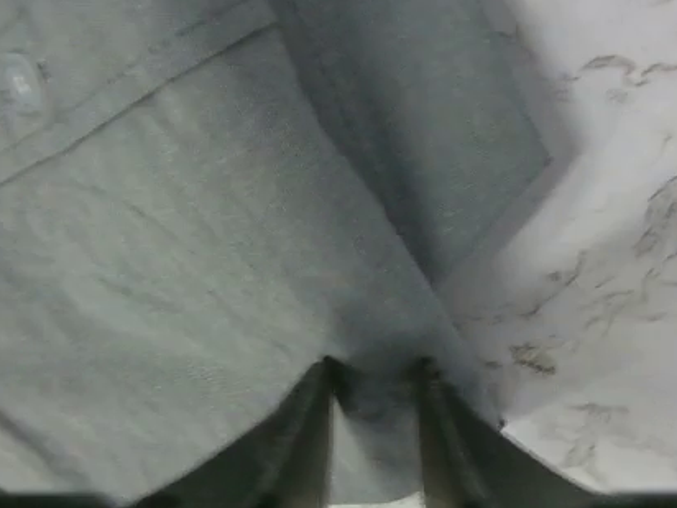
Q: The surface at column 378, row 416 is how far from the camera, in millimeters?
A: ~151 mm.
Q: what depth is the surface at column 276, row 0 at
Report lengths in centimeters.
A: ~12.7 cm.
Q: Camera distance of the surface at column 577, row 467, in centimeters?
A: ~17.3 cm.
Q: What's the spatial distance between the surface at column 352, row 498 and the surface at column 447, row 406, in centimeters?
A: ~6.7 cm.
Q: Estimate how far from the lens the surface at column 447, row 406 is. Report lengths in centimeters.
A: ~11.1 cm.
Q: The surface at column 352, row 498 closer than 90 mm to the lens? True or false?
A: False.
